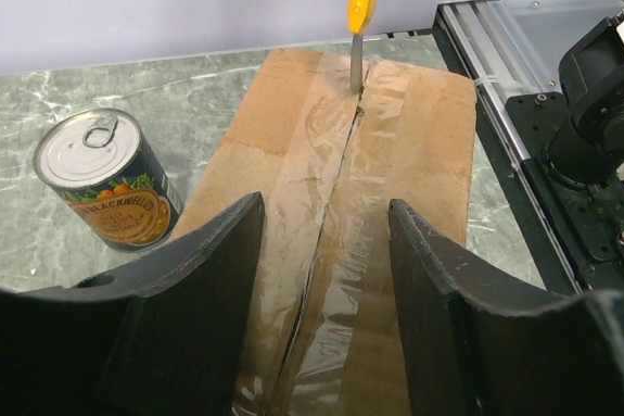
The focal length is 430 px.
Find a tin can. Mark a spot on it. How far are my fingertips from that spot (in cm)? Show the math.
Where the fingertips would meet: pixel (324, 208), depth ≈ 14.9 cm
Tin can: pixel (96, 160), depth ≈ 30.3 cm
Ahead = object depth - fingertip depth = 30.3 - 14.9 = 15.4 cm
Right of the fingertips ≈ -17.0 cm
Down from the fingertips ≈ -1.6 cm
Total distance = √(ahead² + right² + down²) = √(15.4² + (-17.0)² + (-1.6)²) = 23.0 cm
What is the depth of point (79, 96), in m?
0.487
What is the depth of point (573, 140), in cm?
37.7
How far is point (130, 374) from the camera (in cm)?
6.1
